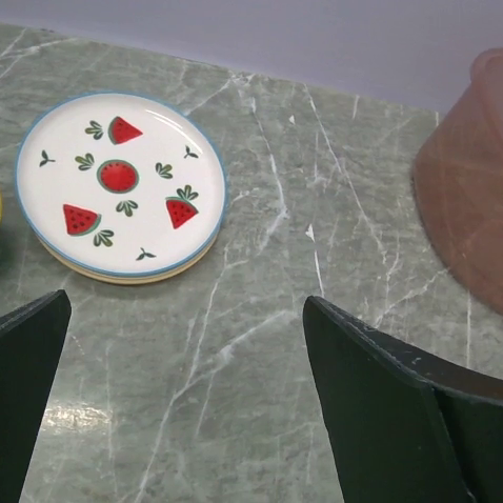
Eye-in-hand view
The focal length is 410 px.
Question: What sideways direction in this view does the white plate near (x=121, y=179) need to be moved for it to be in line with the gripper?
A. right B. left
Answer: A

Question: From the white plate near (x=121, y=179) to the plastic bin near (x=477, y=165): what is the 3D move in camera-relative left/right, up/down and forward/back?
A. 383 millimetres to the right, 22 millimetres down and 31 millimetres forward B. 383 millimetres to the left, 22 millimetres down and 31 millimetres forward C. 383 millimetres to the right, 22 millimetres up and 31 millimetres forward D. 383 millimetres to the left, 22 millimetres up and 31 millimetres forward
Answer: C

